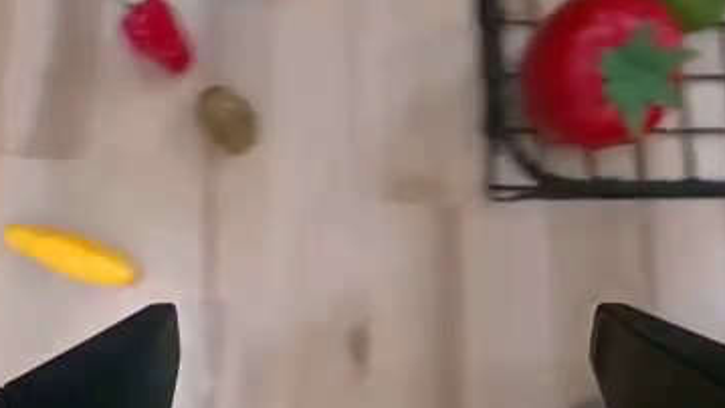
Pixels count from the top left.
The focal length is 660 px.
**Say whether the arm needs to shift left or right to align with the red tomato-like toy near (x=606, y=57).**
right

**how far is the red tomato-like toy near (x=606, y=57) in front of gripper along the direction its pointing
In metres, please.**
0.174 metres

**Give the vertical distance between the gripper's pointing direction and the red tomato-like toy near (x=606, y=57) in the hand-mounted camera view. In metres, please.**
up by 0.027 metres

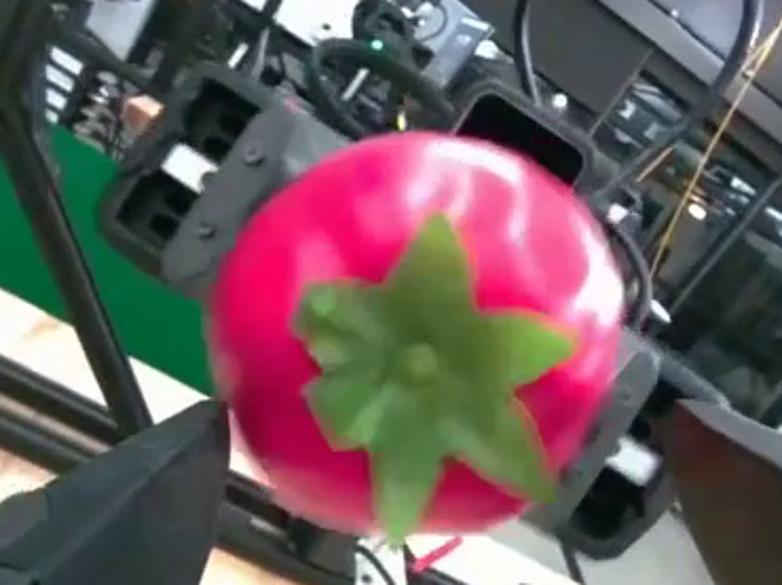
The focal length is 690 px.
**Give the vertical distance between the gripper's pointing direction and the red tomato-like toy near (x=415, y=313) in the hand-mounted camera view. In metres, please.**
up by 0.023 metres

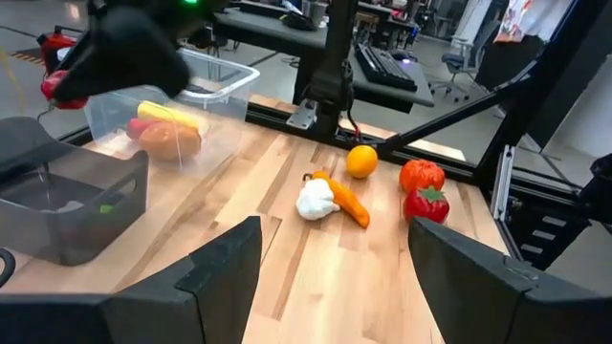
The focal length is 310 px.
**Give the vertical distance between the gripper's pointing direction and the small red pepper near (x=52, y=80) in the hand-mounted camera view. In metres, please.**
up by 0.042 metres

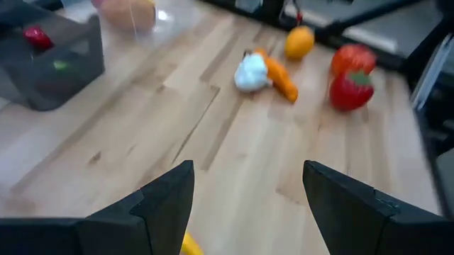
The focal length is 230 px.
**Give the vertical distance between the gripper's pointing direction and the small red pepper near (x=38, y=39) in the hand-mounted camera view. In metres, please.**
up by 0.067 metres

